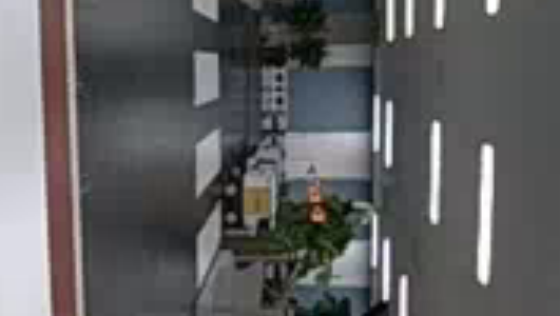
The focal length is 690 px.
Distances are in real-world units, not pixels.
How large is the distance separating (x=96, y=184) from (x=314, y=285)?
6412mm

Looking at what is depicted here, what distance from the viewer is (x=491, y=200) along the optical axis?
6.565 meters

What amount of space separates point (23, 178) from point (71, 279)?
2699mm

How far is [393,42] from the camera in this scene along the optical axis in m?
8.765

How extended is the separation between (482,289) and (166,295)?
10.173 ft

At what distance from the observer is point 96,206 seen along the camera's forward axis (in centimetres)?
351.2

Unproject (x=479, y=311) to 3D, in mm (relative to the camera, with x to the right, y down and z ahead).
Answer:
(1857, 1467, 7018)

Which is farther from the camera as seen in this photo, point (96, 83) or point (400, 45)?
point (400, 45)

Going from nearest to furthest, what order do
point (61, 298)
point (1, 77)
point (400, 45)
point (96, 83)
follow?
point (1, 77)
point (61, 298)
point (96, 83)
point (400, 45)

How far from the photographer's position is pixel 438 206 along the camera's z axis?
8.569 meters

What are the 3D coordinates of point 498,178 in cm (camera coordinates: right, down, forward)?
(186.1, 17.5, 642.5)

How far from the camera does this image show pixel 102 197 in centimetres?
364.8

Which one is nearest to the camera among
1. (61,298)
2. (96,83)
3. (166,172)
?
(61,298)

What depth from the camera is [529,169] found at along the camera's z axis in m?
5.572

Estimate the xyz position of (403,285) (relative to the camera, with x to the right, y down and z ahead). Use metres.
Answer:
(1.475, 1.586, 8.935)

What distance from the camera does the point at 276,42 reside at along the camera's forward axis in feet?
31.120

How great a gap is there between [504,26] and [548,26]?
1082 millimetres

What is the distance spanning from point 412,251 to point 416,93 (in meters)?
1.949

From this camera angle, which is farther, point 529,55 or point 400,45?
point 400,45

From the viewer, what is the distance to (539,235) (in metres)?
5.360

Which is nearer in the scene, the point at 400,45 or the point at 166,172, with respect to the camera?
the point at 166,172

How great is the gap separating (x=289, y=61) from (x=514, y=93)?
4010 mm

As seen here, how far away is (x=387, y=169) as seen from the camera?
8.878 meters
